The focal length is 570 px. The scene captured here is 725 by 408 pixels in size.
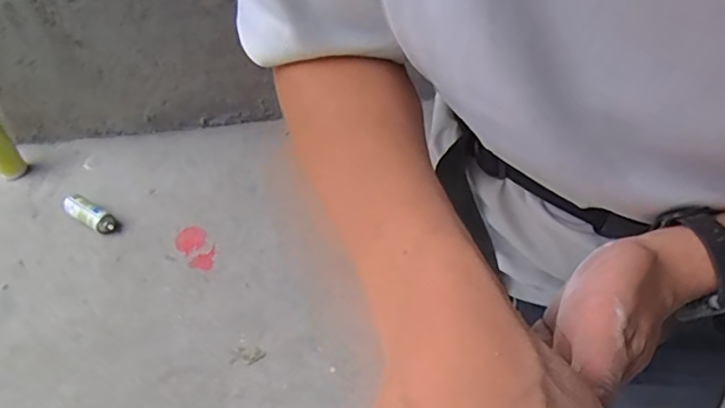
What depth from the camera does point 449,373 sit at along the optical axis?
20.7 cm

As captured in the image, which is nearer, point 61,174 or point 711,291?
point 711,291

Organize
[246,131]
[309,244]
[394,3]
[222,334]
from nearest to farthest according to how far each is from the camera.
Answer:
[394,3] < [222,334] < [309,244] < [246,131]

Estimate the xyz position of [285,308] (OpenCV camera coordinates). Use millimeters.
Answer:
(-195, 266, 1439)

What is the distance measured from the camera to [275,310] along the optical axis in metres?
1.45

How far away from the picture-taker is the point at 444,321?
0.23m

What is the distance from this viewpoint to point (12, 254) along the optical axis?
155.5 centimetres

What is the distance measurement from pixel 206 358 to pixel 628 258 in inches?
49.09

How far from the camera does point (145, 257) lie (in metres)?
1.57

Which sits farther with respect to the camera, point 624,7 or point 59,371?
point 59,371

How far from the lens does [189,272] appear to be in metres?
1.55

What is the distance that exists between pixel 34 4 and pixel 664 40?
1.85 metres

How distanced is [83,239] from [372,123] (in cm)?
151.8

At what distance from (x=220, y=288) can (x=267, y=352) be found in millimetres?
252

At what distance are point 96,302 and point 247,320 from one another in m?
0.41

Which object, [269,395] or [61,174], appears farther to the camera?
[61,174]

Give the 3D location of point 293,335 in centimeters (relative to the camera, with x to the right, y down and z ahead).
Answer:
(-16.7, 31.8, 137.1)

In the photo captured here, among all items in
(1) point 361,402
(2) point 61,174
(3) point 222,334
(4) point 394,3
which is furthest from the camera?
(2) point 61,174

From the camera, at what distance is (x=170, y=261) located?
1.57 meters

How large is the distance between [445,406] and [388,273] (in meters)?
0.07

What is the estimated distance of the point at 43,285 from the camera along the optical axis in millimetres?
1504

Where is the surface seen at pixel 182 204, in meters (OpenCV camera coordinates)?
(-0.546, 0.001, 1.727)

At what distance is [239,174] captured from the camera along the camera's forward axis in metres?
1.84
